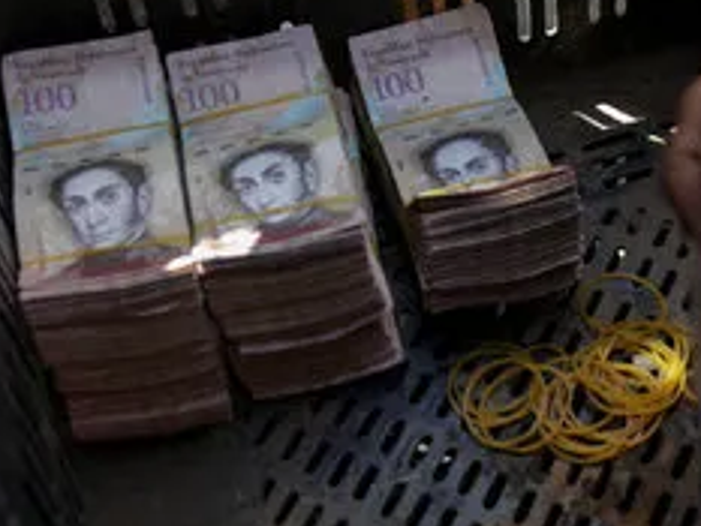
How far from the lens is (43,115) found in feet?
2.98

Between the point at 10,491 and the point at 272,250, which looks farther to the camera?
the point at 272,250

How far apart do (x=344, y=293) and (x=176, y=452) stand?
0.50 ft

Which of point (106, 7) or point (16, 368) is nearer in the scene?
point (16, 368)

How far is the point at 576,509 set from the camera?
860 mm

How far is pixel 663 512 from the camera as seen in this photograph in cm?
85

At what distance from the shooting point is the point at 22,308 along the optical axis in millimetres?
820

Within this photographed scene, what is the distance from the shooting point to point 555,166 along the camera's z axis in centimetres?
91

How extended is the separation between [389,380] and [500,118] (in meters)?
0.18

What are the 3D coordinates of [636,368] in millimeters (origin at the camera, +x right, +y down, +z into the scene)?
(179, 66, 902)

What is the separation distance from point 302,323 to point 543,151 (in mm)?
195

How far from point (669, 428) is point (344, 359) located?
20 centimetres

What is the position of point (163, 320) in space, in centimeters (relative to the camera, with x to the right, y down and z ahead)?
(-11, 3, 84)

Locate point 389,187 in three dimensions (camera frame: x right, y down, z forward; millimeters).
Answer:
(26, -50, 950)

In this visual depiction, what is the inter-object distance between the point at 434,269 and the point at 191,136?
0.18 m

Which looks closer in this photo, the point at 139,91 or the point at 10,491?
the point at 10,491

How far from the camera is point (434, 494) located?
87 cm

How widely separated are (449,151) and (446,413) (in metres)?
0.17

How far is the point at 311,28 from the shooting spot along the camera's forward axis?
37.7 inches

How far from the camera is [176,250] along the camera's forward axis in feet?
2.76

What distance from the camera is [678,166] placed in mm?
627
